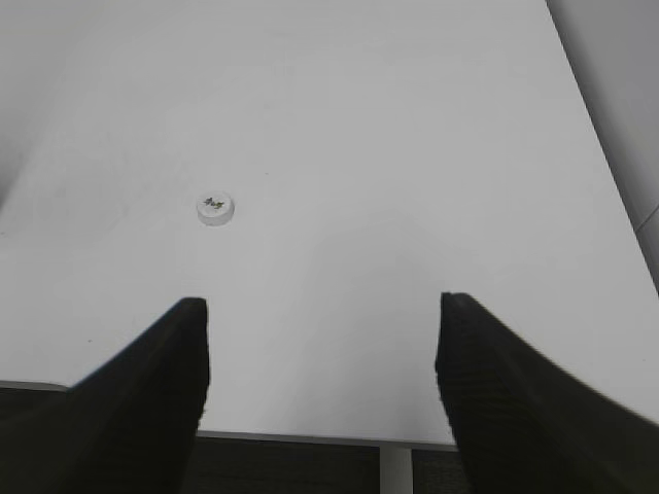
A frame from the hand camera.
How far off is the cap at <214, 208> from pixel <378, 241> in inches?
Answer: 5.5
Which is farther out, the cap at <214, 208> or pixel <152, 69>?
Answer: pixel <152, 69>
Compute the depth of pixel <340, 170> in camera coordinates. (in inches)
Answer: 18.2
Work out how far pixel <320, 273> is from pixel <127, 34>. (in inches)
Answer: 14.6
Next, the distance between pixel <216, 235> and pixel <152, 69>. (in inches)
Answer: 9.0
